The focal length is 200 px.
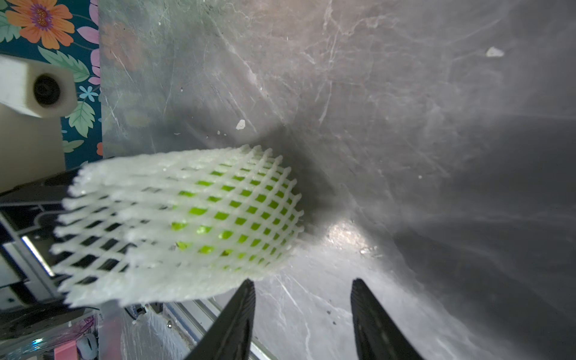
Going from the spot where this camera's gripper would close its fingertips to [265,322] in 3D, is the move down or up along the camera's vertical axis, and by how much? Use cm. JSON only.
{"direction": "down", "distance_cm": 7.7}

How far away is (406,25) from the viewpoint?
0.363 ft

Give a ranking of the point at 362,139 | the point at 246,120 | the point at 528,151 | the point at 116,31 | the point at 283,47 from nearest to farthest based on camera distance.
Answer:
the point at 528,151 → the point at 362,139 → the point at 283,47 → the point at 246,120 → the point at 116,31

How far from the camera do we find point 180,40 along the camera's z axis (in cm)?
24.4

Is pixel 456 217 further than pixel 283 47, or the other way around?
pixel 283 47

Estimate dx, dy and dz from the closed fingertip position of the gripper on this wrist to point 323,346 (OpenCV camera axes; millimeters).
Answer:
(19, 71, 58)

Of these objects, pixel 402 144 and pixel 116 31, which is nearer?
pixel 402 144

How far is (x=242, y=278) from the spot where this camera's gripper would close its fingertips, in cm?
3.8

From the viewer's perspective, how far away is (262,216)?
121 mm

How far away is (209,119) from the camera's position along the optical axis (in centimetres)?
22.0

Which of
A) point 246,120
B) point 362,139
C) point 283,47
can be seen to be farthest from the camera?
point 246,120

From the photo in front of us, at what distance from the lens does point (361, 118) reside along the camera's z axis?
127 millimetres

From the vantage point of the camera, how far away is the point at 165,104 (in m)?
0.28

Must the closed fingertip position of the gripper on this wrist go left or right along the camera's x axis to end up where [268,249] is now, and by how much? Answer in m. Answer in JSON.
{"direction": "left", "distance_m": 0.018}

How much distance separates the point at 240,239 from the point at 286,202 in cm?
3.9

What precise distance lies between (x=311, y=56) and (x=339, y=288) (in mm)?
155

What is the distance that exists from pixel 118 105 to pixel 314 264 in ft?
1.54

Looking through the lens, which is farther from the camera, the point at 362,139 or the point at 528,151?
the point at 362,139

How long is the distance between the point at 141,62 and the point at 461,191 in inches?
16.76

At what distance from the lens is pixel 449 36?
10.0 cm

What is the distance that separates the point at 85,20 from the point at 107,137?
0.27 m

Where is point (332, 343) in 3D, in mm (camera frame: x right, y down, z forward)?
(26, 115, 148)

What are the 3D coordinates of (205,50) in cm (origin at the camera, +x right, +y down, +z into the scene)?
(-9.8, -12.5, 21.7)

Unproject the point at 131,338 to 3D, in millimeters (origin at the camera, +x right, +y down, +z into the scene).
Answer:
(-334, 307, 407)

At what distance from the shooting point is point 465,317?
104 mm

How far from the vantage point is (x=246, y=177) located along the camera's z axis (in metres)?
0.12
